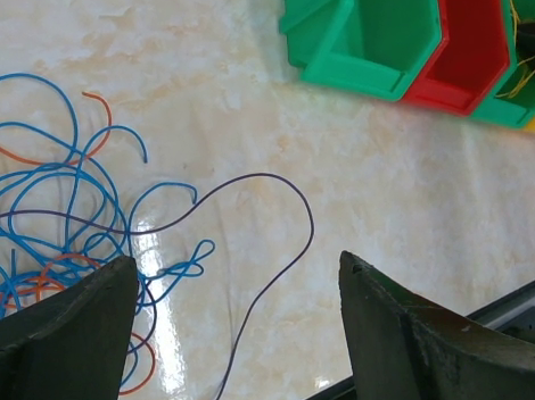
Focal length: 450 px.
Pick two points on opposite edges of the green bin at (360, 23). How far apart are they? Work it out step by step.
Physical size: about 13.7 cm
Opposite edges: (282, 18), (438, 18)
Size in pixels = 438 - 282 = 156 px
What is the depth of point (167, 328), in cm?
29.8
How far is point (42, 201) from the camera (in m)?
0.266
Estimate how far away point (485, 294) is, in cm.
51.6
